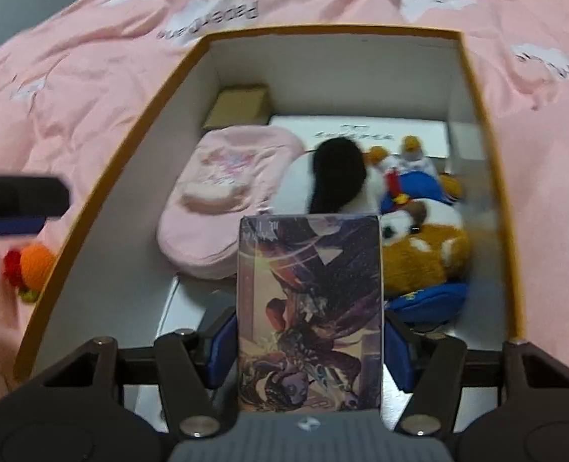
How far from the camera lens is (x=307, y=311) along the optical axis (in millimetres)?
124

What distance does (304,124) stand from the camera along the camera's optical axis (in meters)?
0.326

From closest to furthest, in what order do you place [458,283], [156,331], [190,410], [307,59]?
[190,410]
[458,283]
[156,331]
[307,59]

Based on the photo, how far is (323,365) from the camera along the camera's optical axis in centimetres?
11.8

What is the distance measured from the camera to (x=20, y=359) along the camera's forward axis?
14.3cm

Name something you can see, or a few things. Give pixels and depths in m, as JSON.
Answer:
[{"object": "pink pouch", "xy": [228, 190], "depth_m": 0.251}, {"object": "orange crochet toy", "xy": [29, 264], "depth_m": 0.270}, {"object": "white card", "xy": [368, 131], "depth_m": 0.308}, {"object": "black-and-white plush", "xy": [337, 176], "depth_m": 0.206}, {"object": "orange-sided box", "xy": [116, 170], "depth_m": 0.212}, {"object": "brown plush", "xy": [423, 252], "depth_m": 0.207}]

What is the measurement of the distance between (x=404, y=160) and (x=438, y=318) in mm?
115

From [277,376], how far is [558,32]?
2.067 ft

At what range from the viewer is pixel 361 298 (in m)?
0.123

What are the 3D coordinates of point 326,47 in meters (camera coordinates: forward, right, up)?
(0.281, 0.032, 0.150)

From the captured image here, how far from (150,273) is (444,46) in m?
0.283

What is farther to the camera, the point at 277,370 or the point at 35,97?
the point at 35,97

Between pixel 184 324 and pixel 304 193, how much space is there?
0.135 m

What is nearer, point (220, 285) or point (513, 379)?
point (513, 379)

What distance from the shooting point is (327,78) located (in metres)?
0.304

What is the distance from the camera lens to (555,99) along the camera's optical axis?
298 millimetres

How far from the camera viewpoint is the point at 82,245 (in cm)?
18.9

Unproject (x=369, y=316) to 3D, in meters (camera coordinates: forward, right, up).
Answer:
(0.121, 0.028, -0.028)
